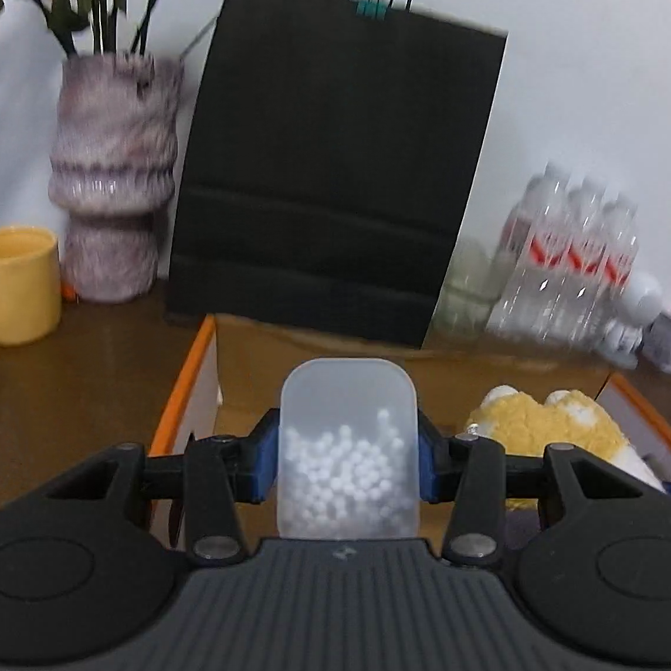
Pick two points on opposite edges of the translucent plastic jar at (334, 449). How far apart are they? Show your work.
Actual size ≈ 4.0 cm
Edge pixels: (278, 449), (418, 449)
Apparent size = 418 - 278 = 140 px
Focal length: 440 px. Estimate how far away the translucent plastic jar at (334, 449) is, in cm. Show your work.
Distance = focal length × actual size / apparent size = 440 × 4.0 / 140 = 12.6 cm
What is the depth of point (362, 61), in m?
0.333
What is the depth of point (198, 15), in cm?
38.1
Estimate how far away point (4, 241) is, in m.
0.315
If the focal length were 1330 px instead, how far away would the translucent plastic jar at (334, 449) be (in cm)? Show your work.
Distance = focal length × actual size / apparent size = 1330 × 4.0 / 140 = 38.0 cm
